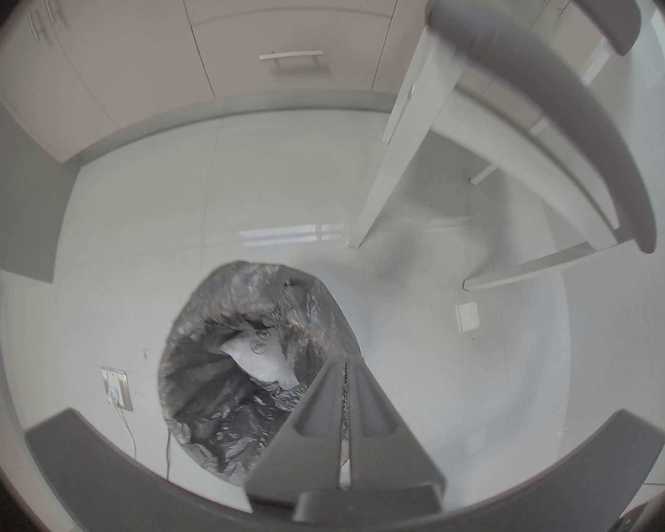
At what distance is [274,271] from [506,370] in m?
0.72

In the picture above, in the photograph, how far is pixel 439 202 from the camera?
1.722 ft

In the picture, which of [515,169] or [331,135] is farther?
[331,135]

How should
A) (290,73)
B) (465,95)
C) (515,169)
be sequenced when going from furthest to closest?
(290,73) > (515,169) > (465,95)

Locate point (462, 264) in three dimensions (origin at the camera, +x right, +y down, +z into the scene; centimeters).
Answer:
(36.1, 0.0, 49.5)

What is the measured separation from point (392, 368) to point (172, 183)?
0.77m

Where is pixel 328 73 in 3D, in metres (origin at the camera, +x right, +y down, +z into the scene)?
(-0.016, -0.510, 0.396)

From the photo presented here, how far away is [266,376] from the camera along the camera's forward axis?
0.897 ft

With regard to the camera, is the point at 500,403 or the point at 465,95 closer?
the point at 465,95

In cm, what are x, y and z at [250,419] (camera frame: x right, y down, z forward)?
(-11.6, 21.6, 23.1)

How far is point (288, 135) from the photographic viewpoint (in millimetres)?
524

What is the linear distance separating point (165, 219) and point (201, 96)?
14.21 inches

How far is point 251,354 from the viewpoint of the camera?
0.26 metres

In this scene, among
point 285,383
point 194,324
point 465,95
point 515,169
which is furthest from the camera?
point 285,383

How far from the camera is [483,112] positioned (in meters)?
0.10

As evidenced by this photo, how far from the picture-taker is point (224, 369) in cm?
25.0

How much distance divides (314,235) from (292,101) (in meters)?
0.48

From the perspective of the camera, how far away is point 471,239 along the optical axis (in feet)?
1.68

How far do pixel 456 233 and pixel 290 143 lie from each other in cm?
55.1

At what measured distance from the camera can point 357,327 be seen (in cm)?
44.2

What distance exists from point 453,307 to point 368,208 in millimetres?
369

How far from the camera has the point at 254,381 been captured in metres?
0.28

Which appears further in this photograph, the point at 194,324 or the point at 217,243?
the point at 217,243
